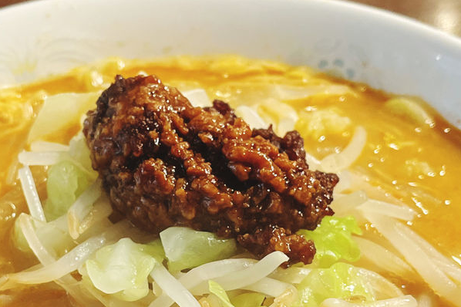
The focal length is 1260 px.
Question: Next: overall length of the fried meat chunk. I need it in cm. No need to be exact. Tell me briefly.
Answer: Taking its longest dimension, the fried meat chunk measures about 6 cm.

